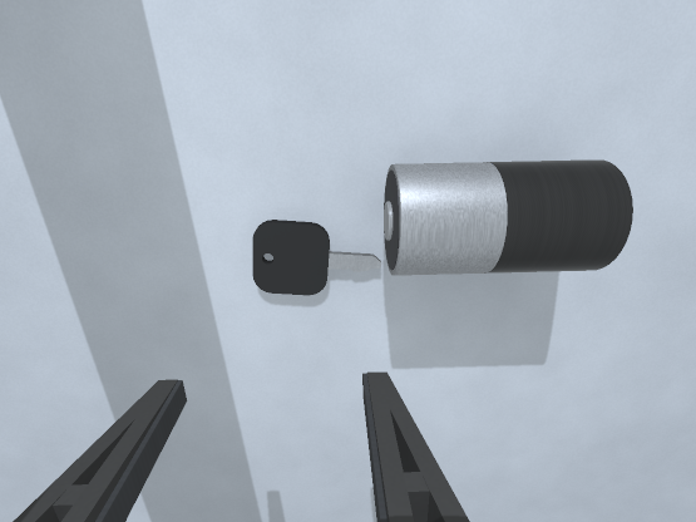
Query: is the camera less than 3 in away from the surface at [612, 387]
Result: Nope.
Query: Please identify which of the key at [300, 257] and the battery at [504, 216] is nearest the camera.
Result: The battery.
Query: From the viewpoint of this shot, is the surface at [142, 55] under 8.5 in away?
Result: Yep.
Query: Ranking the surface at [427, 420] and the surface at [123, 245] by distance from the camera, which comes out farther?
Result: The surface at [427, 420].
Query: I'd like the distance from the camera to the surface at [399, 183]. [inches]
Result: 3.9 in.
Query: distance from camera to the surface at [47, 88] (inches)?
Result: 4.4 in.
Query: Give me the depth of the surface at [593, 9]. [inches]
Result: 4.4 in.
